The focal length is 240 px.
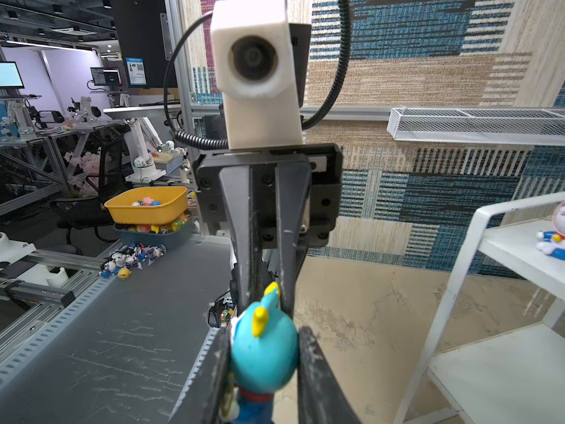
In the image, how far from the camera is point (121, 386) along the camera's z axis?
1.355 ft

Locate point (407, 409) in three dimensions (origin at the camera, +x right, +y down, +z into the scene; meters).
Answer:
(0.171, 0.256, 0.349)

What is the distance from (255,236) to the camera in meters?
0.130

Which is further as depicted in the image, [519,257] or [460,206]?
[460,206]

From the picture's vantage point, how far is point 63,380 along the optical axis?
417 millimetres

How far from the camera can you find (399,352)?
49.7 cm

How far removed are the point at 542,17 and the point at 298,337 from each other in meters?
0.769

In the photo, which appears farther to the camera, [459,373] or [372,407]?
[372,407]

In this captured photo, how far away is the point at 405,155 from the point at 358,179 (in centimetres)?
12.9

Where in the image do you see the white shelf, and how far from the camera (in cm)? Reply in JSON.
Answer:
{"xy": [515, 242], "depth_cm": 22.1}

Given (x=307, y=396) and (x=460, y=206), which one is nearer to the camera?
(x=307, y=396)

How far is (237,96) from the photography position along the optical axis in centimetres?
12.6

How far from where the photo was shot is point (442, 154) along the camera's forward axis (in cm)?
64.3

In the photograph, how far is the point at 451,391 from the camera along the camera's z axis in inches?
11.12

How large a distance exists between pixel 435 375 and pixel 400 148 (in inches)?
19.91

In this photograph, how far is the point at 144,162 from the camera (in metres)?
1.222

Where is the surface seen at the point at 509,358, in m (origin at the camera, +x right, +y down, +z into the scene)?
(0.276, 0.168, 0.319)

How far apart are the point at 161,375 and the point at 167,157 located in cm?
108.3

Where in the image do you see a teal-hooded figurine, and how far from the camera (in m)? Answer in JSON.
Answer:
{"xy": [264, 348], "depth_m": 0.079}
